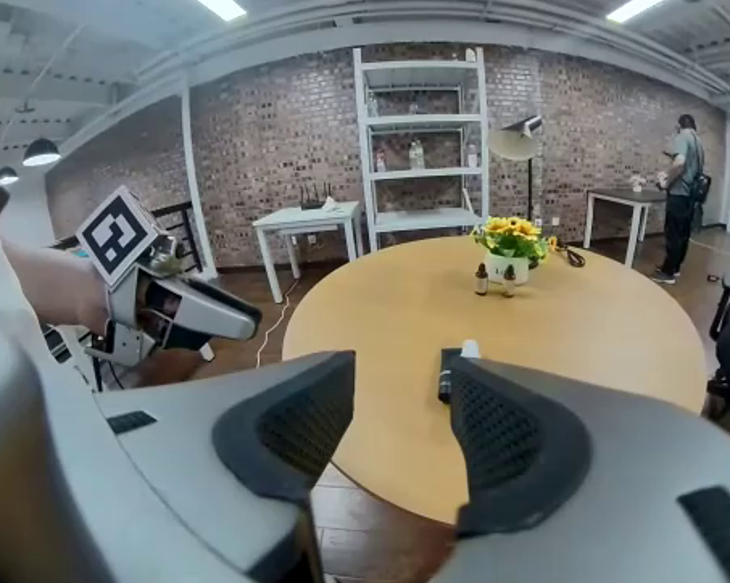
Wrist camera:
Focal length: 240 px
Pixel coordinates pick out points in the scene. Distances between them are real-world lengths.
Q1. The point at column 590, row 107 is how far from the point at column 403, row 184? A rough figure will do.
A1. roughly 2.5 m

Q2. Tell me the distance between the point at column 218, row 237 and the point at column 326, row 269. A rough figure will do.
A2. roughly 1.5 m

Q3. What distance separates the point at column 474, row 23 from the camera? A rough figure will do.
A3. roughly 1.4 m

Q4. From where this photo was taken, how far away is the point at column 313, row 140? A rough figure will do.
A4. roughly 2.2 m

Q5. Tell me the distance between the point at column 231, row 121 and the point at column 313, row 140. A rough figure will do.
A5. roughly 1.1 m

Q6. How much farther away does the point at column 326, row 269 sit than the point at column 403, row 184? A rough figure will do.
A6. roughly 0.5 m

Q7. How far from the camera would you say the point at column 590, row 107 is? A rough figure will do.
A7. roughly 1.5 m

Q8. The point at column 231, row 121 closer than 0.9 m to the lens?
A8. no

